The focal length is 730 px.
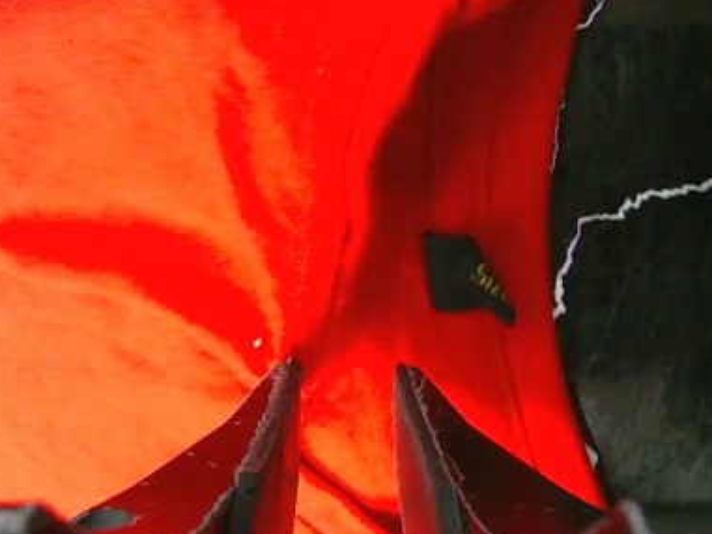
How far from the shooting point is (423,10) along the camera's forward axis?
0.122 m

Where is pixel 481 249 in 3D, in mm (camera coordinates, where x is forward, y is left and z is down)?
(137, -23, -3)

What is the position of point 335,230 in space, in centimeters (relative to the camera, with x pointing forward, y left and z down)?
(14.2, 0.4, -0.7)

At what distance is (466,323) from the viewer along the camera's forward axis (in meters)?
0.143

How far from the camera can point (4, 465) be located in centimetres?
22.2

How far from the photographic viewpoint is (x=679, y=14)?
11.2 centimetres

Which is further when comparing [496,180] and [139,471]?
[139,471]

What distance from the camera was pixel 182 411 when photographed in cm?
18.4

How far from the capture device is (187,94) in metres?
0.146

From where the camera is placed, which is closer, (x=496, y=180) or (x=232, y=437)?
(x=232, y=437)

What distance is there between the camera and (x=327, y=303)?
5.86 inches

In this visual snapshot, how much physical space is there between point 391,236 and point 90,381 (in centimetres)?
9.9

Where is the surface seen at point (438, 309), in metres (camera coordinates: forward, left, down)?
(0.144, -0.016, 0.008)

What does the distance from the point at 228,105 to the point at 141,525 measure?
9.2 cm

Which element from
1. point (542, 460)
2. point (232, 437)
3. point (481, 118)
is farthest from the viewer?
point (542, 460)

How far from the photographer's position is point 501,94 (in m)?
0.125

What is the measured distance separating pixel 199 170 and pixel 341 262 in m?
0.036

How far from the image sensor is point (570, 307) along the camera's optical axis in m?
0.136

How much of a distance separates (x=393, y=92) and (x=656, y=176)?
0.153ft

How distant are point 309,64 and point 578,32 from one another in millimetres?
47

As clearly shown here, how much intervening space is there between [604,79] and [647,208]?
0.023m

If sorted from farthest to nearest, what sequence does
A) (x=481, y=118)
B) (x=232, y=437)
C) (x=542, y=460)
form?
1. (x=542, y=460)
2. (x=481, y=118)
3. (x=232, y=437)
